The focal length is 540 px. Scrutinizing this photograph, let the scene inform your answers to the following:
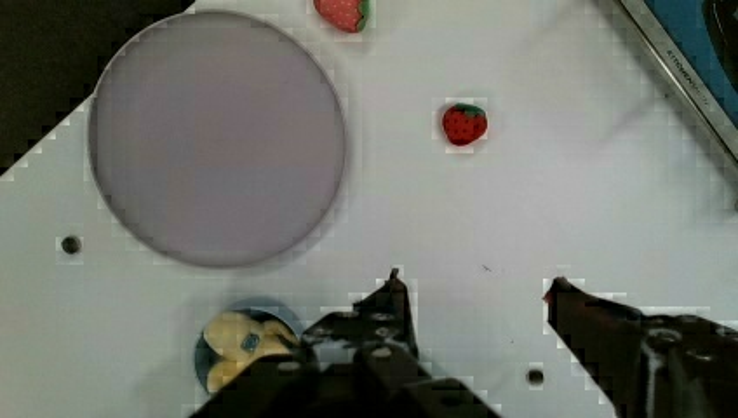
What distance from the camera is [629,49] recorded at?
1.769ft

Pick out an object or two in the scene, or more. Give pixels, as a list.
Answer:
- bowl (207, 366)
- plate (216, 134)

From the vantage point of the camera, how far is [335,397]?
0.340ft
